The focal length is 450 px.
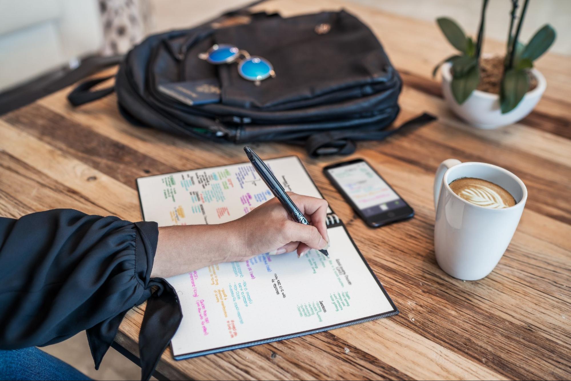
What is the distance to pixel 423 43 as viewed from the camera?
1.27 m

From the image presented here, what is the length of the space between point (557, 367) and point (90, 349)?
55 cm

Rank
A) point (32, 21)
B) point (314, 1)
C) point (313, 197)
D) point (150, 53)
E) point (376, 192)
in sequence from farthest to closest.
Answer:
point (32, 21) → point (314, 1) → point (150, 53) → point (376, 192) → point (313, 197)

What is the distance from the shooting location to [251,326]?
545mm

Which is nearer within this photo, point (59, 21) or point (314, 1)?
point (314, 1)

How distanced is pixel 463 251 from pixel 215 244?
33 centimetres

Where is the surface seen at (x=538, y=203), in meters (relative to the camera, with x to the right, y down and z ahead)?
(0.43, 0.02, 0.76)

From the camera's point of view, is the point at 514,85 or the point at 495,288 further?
the point at 514,85

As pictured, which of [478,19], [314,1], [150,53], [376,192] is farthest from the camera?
[478,19]

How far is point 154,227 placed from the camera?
1.97ft

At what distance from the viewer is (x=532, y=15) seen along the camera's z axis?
318 centimetres

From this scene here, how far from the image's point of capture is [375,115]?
0.90 meters

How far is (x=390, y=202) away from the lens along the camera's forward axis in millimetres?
746

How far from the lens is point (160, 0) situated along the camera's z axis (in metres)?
3.54

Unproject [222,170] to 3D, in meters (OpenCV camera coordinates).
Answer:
(-0.11, -0.04, 0.81)

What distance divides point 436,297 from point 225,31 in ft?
2.48

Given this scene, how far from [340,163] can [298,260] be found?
0.26 m

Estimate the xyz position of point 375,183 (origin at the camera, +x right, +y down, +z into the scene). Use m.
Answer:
(0.16, -0.01, 0.79)

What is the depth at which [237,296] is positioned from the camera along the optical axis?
582 millimetres

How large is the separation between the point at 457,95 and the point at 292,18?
450 millimetres

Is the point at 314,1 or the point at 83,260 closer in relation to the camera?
the point at 83,260

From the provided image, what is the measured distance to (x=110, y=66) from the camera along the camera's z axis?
110 centimetres

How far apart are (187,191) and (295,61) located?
385 millimetres
